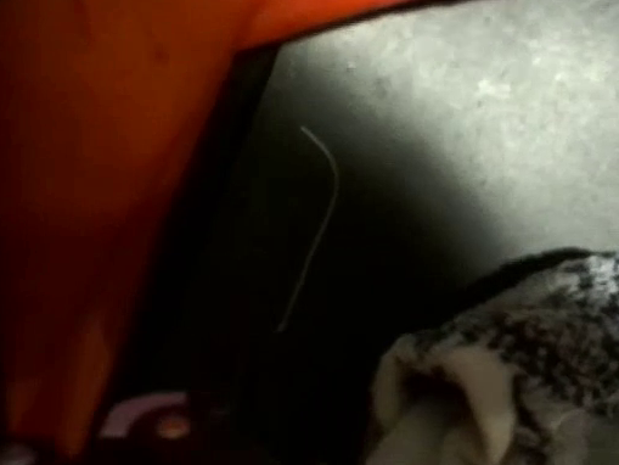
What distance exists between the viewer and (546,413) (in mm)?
158

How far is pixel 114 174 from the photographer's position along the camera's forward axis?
16.8cm

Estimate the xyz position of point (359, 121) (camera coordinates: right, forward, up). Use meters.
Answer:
(0.012, 0.205, 0.026)

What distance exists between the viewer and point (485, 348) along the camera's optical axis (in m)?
0.162

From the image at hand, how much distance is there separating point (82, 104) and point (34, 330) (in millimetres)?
43

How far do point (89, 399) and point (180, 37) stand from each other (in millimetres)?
82

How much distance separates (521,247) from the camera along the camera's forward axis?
211 mm

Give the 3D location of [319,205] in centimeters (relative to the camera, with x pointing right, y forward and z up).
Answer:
(0.2, 20.7, 0.6)

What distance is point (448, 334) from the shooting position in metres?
0.170

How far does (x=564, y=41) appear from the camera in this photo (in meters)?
0.207

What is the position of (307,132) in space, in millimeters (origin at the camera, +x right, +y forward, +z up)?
(0, 204, 23)

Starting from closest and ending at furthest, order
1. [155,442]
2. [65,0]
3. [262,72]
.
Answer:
[155,442] < [65,0] < [262,72]

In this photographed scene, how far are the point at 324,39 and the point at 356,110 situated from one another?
1.7cm

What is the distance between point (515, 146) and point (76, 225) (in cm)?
10.2

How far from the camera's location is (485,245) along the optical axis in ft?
0.692

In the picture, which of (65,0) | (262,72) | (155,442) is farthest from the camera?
(262,72)

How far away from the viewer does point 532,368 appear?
159 millimetres

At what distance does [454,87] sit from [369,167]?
0.089ft

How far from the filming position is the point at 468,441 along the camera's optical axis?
164mm

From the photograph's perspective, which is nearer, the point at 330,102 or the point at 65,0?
the point at 65,0

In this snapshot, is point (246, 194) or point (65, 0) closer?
point (65, 0)
